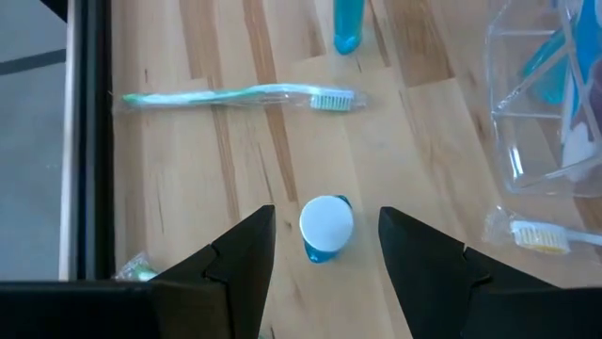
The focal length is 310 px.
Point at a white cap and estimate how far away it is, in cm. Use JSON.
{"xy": [326, 213], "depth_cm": 12.5}
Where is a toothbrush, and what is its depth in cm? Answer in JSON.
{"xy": [544, 236], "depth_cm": 19.0}
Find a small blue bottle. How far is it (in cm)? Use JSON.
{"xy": [348, 43], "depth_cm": 23.4}
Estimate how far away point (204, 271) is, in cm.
6.2
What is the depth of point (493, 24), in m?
0.234
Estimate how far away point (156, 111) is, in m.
0.249
